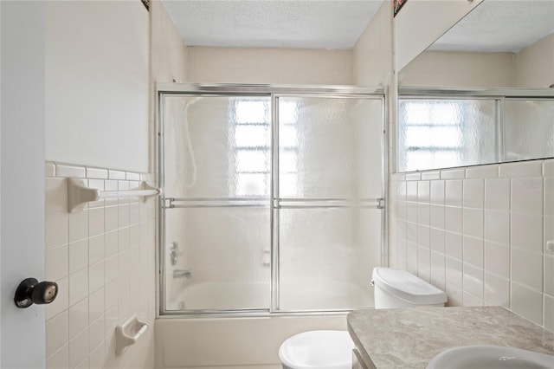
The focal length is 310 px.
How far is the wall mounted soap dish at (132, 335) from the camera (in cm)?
137.6
